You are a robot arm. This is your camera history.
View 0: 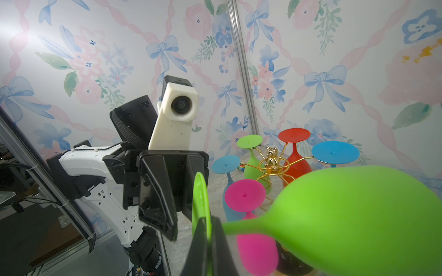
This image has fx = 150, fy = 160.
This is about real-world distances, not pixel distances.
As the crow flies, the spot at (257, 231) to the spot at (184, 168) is 98 mm.
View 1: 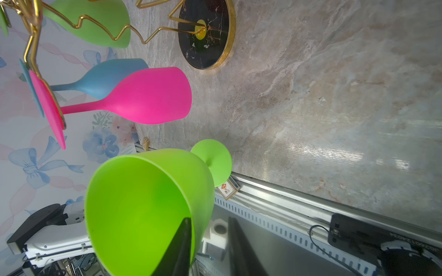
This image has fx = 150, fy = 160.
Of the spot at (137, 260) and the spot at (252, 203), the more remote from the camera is the spot at (252, 203).
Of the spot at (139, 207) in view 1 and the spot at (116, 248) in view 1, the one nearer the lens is the spot at (116, 248) in view 1.
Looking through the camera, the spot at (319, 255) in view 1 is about 344 mm away.
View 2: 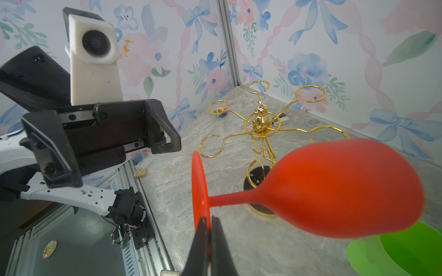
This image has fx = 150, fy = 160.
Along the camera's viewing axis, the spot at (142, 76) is 640 mm out.
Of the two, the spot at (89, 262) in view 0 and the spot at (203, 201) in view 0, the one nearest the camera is the spot at (203, 201) in view 0.
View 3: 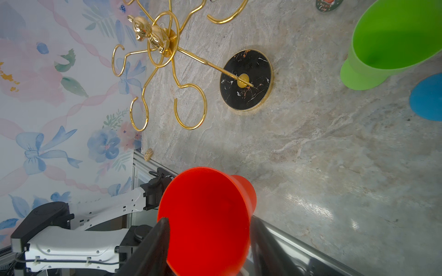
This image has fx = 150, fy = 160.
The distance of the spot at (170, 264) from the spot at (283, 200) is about 370 mm.
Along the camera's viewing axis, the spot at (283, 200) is 413 mm out.
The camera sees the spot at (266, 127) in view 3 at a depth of 424 mm.
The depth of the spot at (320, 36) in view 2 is 479 mm.
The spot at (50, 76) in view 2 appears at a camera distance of 185 mm.
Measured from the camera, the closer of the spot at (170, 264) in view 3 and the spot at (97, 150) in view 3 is the spot at (170, 264) in view 3.
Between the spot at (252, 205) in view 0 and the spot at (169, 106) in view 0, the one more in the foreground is the spot at (169, 106) in view 0.
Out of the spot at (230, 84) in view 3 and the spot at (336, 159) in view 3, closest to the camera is the spot at (336, 159) in view 3.
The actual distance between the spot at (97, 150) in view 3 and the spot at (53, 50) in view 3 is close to 368 mm.
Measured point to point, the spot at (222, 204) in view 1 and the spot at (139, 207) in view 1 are 404 mm apart.
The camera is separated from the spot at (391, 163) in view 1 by 231 mm.
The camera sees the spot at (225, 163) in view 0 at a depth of 397 mm.
